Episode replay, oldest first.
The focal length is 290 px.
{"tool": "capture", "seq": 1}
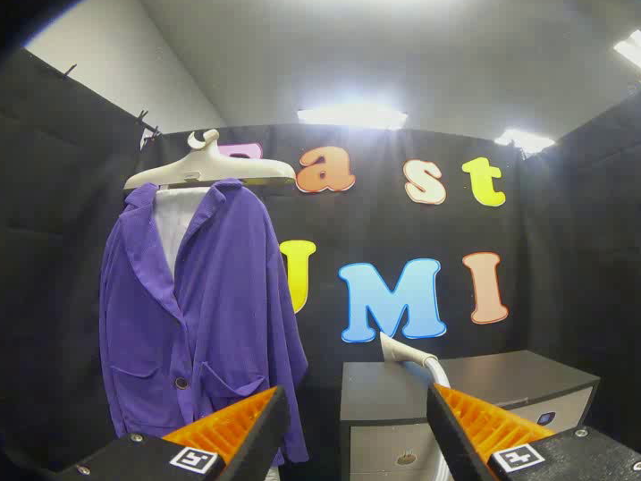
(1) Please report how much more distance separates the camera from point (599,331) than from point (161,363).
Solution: About 19.1 cm further away.
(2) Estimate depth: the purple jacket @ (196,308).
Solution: I'd estimate 41.6 cm.
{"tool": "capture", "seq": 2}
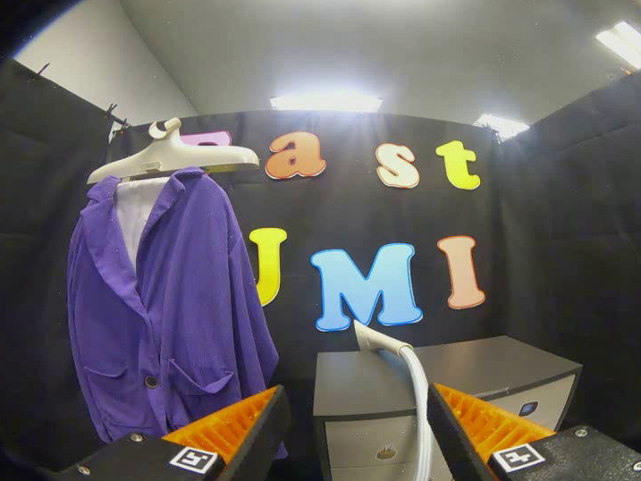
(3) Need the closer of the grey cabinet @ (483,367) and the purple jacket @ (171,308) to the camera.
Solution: It looks like the purple jacket is nearer.
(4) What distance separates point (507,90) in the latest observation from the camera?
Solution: I'd say 250.3 cm.
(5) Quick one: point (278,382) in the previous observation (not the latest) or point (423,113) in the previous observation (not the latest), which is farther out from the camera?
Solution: Looks like point (423,113) in the previous observation (not the latest).
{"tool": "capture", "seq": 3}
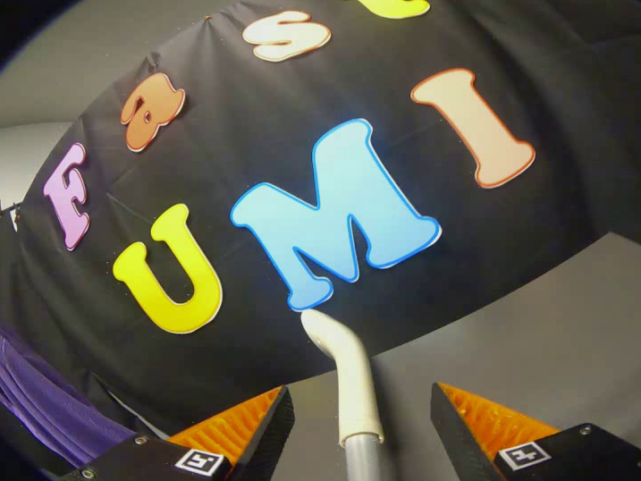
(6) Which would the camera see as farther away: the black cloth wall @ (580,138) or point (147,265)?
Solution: That's point (147,265).
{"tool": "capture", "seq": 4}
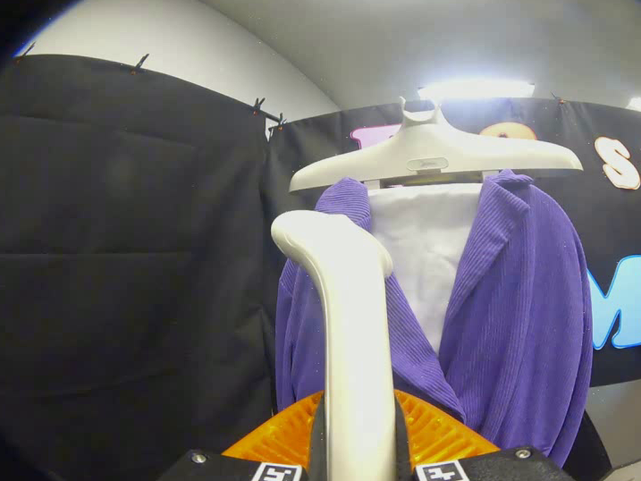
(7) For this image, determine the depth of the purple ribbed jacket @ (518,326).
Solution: Somewhere near 20.7 cm.
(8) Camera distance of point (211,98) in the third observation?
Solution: Around 58.9 cm.
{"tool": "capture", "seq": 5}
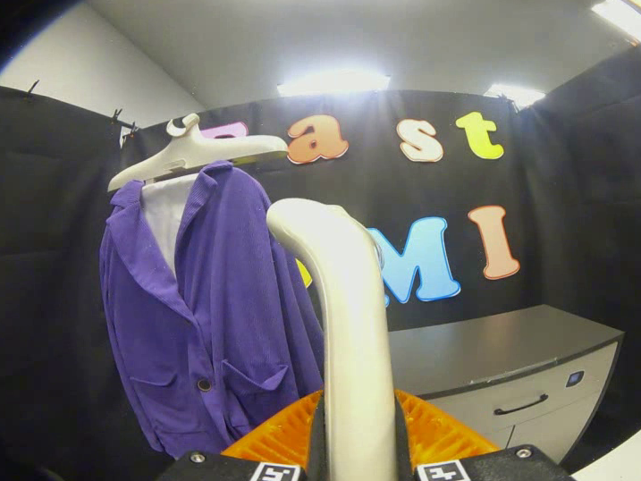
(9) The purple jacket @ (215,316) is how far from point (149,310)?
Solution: Around 12.2 cm, point to point.
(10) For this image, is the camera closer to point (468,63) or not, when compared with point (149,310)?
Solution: nope
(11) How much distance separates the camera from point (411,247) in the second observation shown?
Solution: Around 98.5 cm.
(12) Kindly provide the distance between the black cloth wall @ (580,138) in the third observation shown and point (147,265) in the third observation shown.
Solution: Roughly 105.8 cm.
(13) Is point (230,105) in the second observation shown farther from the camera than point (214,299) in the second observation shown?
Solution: yep
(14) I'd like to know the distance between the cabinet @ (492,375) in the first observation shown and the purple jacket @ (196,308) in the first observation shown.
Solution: Just about 57.6 cm.
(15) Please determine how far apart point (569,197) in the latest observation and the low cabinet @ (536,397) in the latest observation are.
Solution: Somewhere around 87.3 cm.
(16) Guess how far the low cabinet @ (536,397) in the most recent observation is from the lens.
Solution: It's 31.0 cm away.
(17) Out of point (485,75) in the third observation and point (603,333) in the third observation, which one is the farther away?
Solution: Point (485,75) in the third observation is further away.
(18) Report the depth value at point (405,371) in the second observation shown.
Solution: About 47.8 cm.
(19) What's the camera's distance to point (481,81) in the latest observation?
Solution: The depth is 281.3 cm.
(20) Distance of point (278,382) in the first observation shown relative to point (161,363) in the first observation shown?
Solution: Somewhere around 19.8 cm.
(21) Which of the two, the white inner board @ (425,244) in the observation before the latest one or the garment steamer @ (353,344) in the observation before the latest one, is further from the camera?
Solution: The white inner board is deeper.
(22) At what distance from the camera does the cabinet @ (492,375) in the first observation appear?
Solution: About 46.1 cm from the camera.
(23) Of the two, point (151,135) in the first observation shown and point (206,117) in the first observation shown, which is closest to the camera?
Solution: Point (151,135) in the first observation shown is in front.
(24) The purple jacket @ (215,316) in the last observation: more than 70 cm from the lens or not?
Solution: nope
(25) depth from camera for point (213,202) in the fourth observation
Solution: Roughly 88.9 cm.
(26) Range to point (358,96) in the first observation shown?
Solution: Looks like 308.0 cm.
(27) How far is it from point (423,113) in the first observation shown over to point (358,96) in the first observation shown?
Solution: Somewhere around 84.3 cm.
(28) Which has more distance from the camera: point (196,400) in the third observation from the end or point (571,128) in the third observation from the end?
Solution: Point (196,400) in the third observation from the end is further away.
